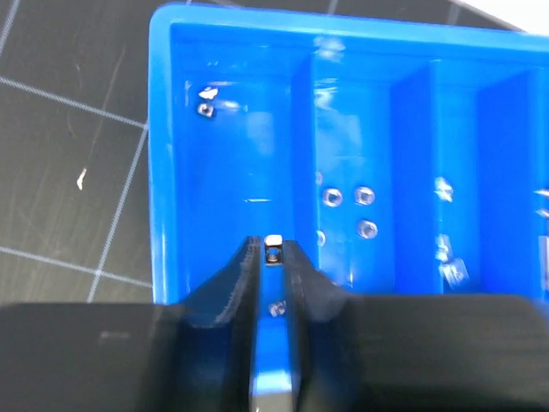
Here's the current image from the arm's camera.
the divider at x=302, y=167 depth value:
0.24 meters
viewer distance to the single nut at x=205, y=109:
0.25 meters
the divider at x=302, y=167 ↔ the single nut at x=205, y=109 distance:
0.08 meters
range to the surface at x=206, y=272:
0.26 meters
the surface at x=446, y=183 camera depth:
0.29 meters
